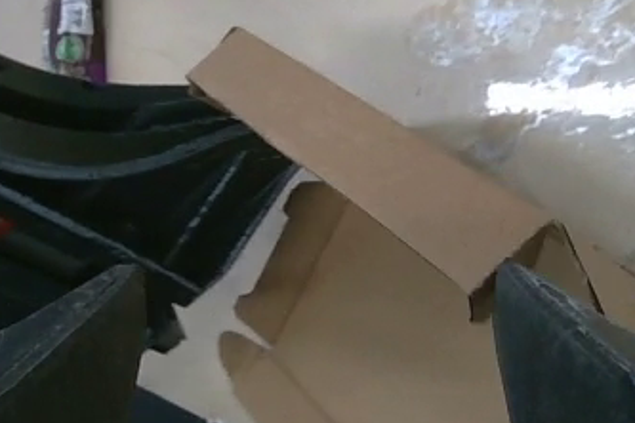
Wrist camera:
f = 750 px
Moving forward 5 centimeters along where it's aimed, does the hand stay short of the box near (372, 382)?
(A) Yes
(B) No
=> B
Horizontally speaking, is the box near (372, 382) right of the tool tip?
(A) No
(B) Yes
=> B
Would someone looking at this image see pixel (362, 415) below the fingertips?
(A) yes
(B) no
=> A
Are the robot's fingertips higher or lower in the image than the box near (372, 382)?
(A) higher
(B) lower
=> A
